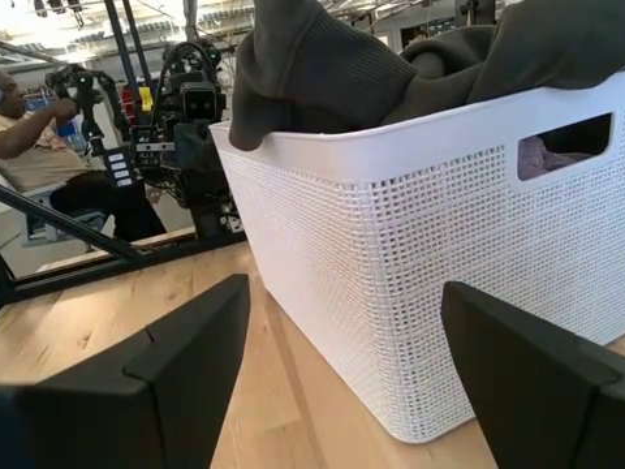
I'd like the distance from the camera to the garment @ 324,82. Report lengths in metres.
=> about 0.233 m
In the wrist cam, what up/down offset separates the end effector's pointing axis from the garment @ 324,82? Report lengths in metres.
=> up: 0.053 m
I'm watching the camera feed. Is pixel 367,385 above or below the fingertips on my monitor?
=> below
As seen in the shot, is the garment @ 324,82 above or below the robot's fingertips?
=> above
